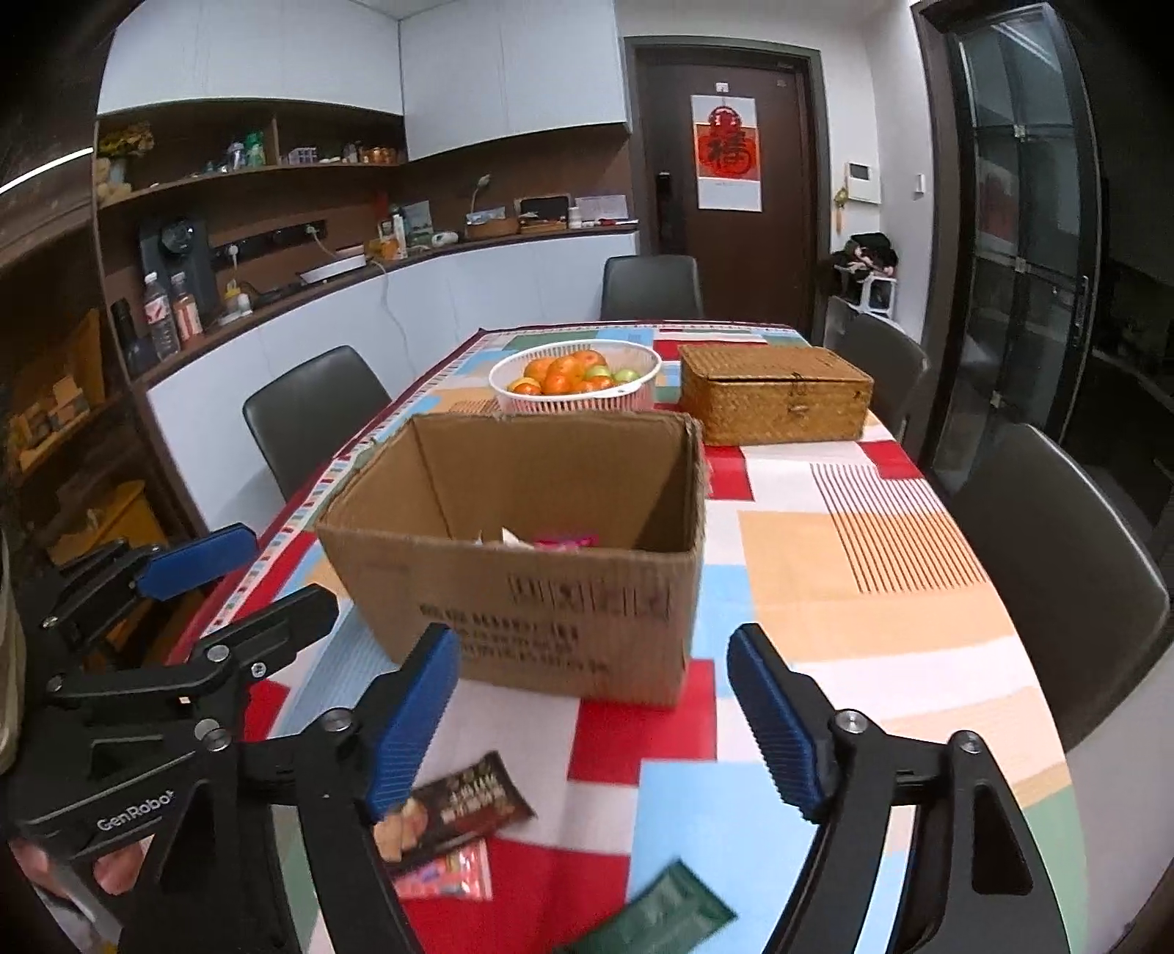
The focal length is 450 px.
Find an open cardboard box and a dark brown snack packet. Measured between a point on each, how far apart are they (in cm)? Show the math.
Open cardboard box: pixel (529, 557), depth: about 21.2 cm
Dark brown snack packet: pixel (447, 807), depth: about 22.0 cm
Offset in the image plane: about 16.9 cm
Depth offset = 22.0 - 21.2 = 0.8 cm
Straight-line distance = sqrt(offset in the image plane^2 + depth offset^2) = sqrt(16.9^2 + 0.8^2) = 16.9 cm
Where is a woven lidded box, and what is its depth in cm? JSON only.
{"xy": [773, 392], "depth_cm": 52.6}
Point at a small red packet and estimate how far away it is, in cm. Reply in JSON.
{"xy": [447, 877], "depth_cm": 18.8}
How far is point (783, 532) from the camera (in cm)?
42.8
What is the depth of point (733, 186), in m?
1.832
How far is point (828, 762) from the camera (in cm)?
6.5
